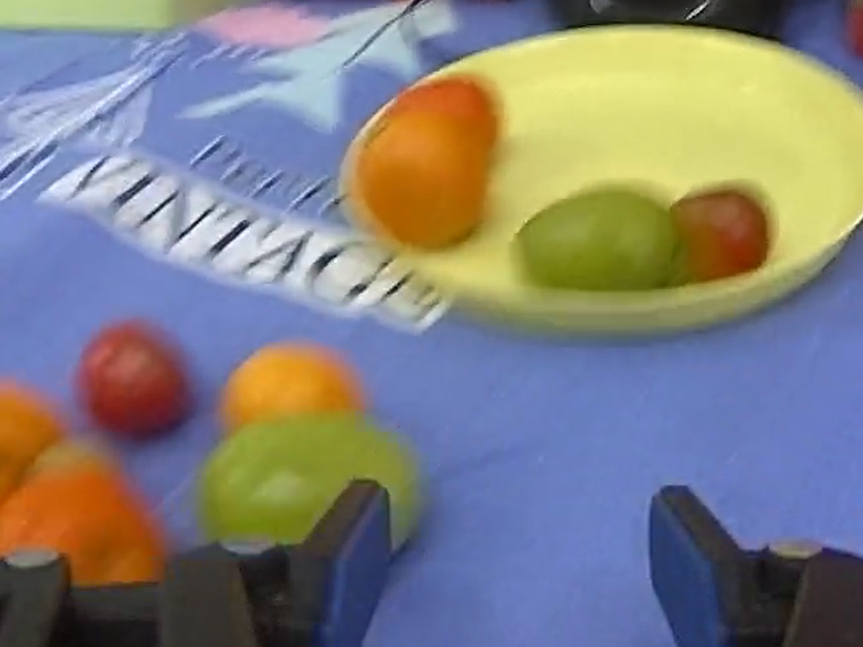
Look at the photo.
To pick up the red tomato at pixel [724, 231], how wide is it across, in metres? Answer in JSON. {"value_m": 0.028}
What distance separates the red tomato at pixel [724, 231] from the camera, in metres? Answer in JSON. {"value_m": 0.301}
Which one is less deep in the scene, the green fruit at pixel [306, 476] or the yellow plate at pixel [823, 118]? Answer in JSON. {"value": "green fruit"}
